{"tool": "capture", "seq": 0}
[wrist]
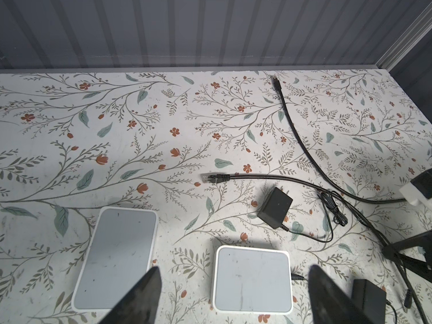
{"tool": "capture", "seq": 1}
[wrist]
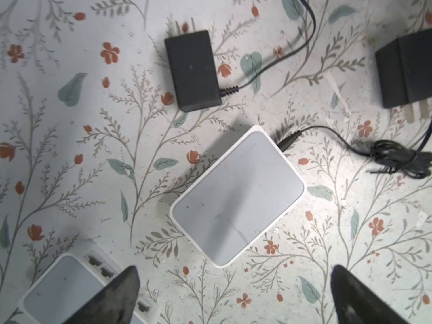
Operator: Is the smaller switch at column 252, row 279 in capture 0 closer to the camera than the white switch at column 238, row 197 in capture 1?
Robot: No.
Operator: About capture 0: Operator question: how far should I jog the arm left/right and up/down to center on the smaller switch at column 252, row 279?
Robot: Right: 0.026 m and down: 0.146 m.
